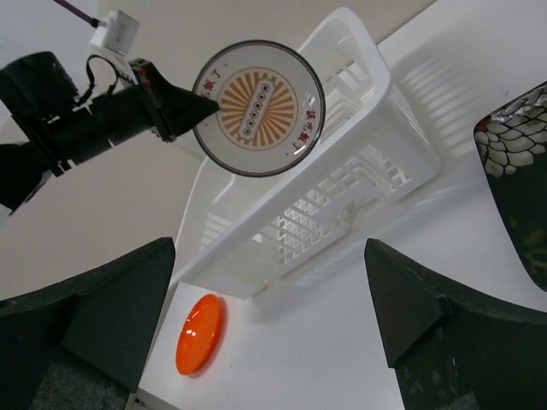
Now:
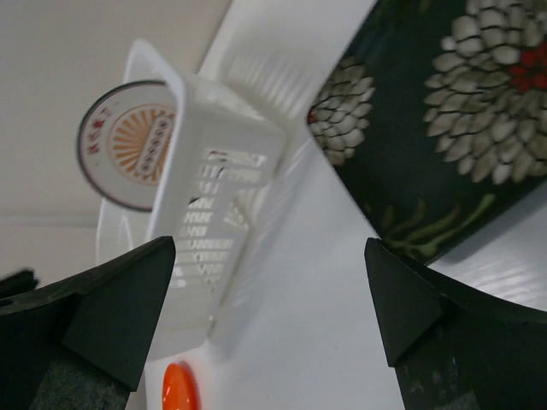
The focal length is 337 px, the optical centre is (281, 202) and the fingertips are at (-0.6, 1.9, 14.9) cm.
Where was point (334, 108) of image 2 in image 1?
[512, 126]
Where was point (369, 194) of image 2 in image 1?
[521, 211]
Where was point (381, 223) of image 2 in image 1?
[523, 241]
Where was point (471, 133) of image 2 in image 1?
out of view
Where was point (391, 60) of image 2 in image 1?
out of view
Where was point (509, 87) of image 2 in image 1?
out of view
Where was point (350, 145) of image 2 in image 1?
[514, 164]
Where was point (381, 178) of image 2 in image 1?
[540, 202]
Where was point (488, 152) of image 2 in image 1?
out of view
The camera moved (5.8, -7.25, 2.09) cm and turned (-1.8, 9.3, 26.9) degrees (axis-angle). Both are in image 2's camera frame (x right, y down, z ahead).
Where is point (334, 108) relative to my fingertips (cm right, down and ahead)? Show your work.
In image 1: (512, 126)
Lens distortion: small
Corrected for the turn = (512, 126) rotated by (1.8, -9.3, -26.9) degrees = (387, 44)
Disparity in y = 44 - 108 = -64 px
Pixels from centre = 44 - 202 = -158 px
Depth = (focal length × move down - pixels from centre × move ahead) / disparity = (337 × (-7.25) - (-158) × 2.09) / (-64) = (-2443.25 - (-330.22)) / (-64) = -2113.03 / (-64) = 33.0 cm
Right of the camera = (x - centre x) × depth / focal length = (334 - 281) × 33.0 / 337 = 5.2 cm
Down from the camera = (y - centre y) × depth / focal length = (108 - 202) × 33.0 / 337 = -9.2 cm
Offset = (right, down, depth) - fingertips = (5.2, -9.2, 33.0) - (-0.6, 1.9, 14.9) = (5.8, -11.1, 18.1) cm
Between the fingers? no
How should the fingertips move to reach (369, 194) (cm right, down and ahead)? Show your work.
In image 1: (521, 211)
Lens distortion: small
Corrected for the turn = (521, 211) rotated by (1.8, -9.3, -26.9) degrees = (427, 112)
Disparity in y = 112 - 194 = -82 px
Pixels from centre = 112 - 202 = -90 px
Depth = (focal length × move down - pixels from centre × move ahead) / disparity = (337 × (-7.25) - (-90) × 2.09) / (-82) = (-2443.25 - (-188.1)) / (-82) = -2255.15 / (-82) = 27.5 cm
Right of the camera = (x - centre x) × depth / focal length = (369 - 281) × 27.5 / 337 = 7.2 cm
Down from the camera = (y - centre y) × depth / focal length = (194 - 202) × 27.5 / 337 = -0.7 cm
Offset = (right, down, depth) - fingertips = (7.2, -0.7, 27.5) - (-0.6, 1.9, 14.9) = (7.8, -2.6, 12.6) cm
Between the fingers? no
